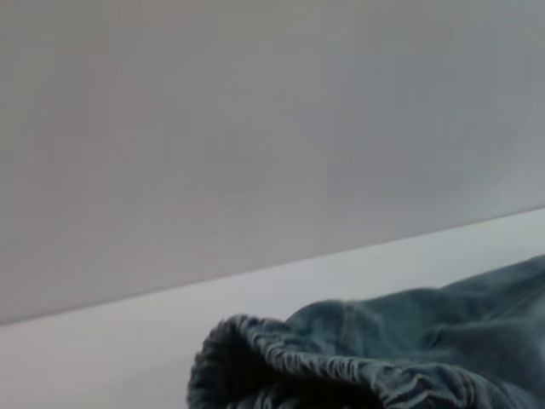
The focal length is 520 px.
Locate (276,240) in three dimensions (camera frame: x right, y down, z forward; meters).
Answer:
(0.009, 0.032, 0.478)

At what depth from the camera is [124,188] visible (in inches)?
14.56

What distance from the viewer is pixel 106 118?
1.118ft

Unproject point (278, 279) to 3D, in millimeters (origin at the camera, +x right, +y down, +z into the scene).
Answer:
(11, 67, 479)

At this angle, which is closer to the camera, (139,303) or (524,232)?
(139,303)

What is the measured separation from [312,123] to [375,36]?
8.9cm

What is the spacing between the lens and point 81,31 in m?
0.310

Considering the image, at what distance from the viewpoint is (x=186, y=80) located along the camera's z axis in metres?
0.360

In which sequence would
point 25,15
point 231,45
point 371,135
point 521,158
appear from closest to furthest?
point 25,15
point 231,45
point 371,135
point 521,158

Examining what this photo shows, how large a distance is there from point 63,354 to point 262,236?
18.8cm

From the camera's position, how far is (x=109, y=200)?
1.206 ft

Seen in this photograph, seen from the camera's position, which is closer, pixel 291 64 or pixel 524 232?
pixel 291 64

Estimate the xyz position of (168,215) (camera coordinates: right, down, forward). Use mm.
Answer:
(-75, 7, 400)

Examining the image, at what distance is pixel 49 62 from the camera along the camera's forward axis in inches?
12.11

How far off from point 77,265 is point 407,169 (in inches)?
13.37

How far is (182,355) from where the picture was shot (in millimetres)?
369

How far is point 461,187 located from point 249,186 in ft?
1.005

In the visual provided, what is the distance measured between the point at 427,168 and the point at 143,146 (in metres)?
0.328

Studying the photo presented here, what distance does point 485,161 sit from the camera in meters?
0.623

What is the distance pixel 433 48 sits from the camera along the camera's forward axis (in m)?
0.486

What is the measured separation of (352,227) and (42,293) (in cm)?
29.8

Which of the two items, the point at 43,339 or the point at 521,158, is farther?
the point at 521,158

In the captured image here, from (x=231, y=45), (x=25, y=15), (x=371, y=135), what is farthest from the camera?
(x=371, y=135)
